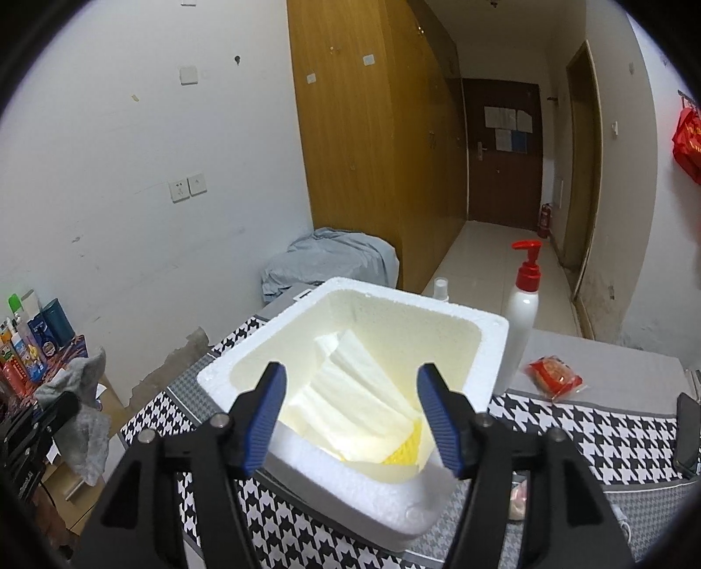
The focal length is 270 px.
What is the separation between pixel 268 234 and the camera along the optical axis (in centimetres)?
135.9

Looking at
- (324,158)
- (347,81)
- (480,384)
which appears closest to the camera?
(480,384)

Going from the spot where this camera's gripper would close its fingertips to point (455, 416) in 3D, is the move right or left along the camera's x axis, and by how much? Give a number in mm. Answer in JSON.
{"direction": "right", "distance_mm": 33}

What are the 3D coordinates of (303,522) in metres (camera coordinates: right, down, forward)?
(-0.047, 0.225, 0.196)

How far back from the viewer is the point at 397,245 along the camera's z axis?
144.0 cm

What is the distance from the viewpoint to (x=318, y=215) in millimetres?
1606

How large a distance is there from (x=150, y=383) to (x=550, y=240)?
12.997 feet

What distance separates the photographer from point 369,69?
0.96 metres

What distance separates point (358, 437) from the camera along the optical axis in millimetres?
241

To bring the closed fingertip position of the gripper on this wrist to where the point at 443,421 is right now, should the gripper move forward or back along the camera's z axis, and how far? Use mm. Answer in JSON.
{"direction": "back", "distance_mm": 49}

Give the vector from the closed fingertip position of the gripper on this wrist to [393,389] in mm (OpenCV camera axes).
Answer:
(42, 57, 132)

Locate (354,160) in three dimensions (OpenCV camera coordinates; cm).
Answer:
(1.7, -73.4, 129.8)

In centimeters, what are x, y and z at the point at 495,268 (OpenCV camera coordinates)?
(131.3, -26.6, 218.0)

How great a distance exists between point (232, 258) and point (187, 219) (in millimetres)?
310

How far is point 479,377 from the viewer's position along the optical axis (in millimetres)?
146

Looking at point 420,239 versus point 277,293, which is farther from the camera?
point 420,239

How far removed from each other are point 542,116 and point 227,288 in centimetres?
385.3

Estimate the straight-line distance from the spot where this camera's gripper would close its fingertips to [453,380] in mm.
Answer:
129

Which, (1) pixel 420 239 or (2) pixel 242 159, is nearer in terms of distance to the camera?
(2) pixel 242 159

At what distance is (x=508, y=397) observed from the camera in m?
0.29

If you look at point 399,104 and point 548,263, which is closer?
point 399,104

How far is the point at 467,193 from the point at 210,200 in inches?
130.23

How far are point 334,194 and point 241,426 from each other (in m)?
1.54

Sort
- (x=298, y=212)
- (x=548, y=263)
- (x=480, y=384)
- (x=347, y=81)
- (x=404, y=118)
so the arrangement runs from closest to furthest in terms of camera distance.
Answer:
1. (x=480, y=384)
2. (x=347, y=81)
3. (x=404, y=118)
4. (x=298, y=212)
5. (x=548, y=263)

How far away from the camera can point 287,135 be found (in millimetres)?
1279

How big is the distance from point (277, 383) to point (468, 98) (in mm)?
3924

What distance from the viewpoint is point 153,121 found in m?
0.66
